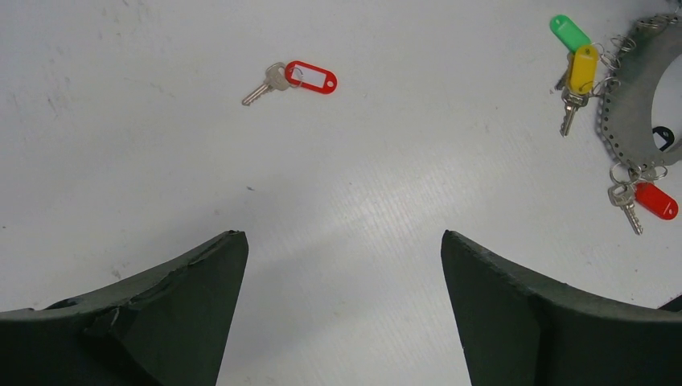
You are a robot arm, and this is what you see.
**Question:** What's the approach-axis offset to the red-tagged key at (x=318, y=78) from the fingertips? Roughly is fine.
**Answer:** 21 cm

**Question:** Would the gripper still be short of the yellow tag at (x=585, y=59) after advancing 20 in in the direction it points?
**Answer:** No

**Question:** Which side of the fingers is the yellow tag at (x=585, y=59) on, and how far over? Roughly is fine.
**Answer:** 23 cm to the right

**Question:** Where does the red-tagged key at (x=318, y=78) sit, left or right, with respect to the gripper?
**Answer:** Left

